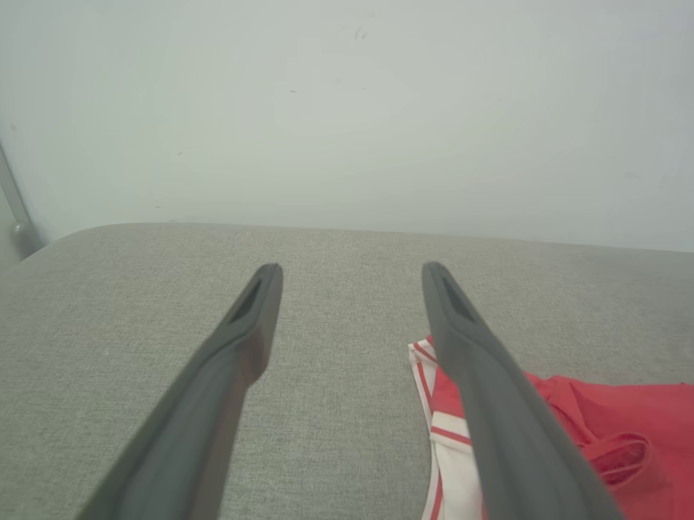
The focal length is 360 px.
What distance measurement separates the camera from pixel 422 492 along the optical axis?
209 mm

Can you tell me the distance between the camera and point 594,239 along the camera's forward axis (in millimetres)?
717

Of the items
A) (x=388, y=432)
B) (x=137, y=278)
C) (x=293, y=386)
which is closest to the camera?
(x=388, y=432)

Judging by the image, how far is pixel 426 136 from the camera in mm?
624

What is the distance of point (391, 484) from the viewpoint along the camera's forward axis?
212 mm

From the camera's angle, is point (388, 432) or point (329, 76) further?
point (329, 76)

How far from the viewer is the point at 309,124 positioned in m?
0.62

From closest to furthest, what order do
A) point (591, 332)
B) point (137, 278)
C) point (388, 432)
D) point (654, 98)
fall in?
point (388, 432)
point (591, 332)
point (137, 278)
point (654, 98)

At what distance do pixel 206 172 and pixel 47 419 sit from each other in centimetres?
52.5

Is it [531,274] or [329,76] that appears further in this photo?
[329,76]

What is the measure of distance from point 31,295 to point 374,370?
345 millimetres

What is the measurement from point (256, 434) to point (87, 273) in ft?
0.94

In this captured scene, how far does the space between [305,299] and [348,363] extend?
0.299 ft

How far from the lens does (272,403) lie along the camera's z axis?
9.99 inches

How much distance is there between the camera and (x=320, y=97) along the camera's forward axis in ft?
1.97

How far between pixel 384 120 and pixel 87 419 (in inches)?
22.24

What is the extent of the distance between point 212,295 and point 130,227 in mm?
249

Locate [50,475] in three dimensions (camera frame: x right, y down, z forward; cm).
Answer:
(-17.2, 12.6, 20.9)

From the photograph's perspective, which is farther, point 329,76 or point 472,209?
point 472,209

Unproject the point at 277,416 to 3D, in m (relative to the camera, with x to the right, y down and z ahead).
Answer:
(-0.047, 0.105, 0.245)

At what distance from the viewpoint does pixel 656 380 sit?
277mm

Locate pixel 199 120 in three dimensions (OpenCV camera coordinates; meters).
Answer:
(-0.261, -0.249, 0.629)

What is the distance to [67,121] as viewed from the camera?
0.64 meters
